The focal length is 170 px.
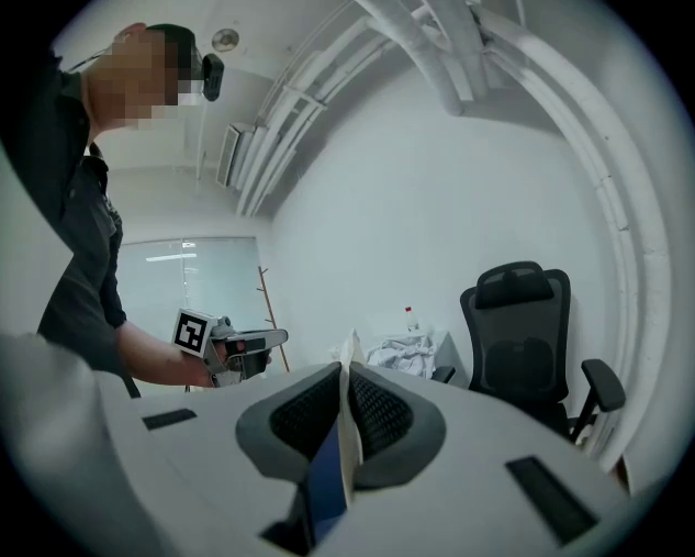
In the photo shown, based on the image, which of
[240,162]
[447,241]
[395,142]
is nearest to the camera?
[447,241]

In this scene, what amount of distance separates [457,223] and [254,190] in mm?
2235

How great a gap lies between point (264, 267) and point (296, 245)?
0.769m

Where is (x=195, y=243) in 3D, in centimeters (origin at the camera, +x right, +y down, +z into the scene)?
(-197.7, -46.4, 168.7)

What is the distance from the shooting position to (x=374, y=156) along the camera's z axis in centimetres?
103.8

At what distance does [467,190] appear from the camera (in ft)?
2.257

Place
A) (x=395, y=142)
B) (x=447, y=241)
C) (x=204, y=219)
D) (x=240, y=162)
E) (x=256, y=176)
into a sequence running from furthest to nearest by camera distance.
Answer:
(x=204, y=219)
(x=256, y=176)
(x=240, y=162)
(x=395, y=142)
(x=447, y=241)

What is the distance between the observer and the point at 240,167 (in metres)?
1.485

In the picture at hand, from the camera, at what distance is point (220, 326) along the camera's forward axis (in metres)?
0.256

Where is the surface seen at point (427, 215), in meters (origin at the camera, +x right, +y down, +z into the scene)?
(0.459, -0.360, 0.860)

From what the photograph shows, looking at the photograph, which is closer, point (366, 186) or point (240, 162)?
point (366, 186)

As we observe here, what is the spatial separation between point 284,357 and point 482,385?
1.948 metres

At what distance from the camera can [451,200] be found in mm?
752

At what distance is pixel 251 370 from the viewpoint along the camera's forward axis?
28.4 cm

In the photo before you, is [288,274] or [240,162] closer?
[240,162]

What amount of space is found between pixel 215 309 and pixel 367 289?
6.086 ft

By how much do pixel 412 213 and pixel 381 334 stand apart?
857 mm

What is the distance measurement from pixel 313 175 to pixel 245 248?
141.8 cm

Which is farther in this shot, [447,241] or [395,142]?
[395,142]

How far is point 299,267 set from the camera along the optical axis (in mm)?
1889

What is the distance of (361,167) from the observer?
3.713 feet

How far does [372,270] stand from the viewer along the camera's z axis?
1175 mm

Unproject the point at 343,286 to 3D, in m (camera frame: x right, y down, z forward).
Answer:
(-0.038, 0.066, 1.406)
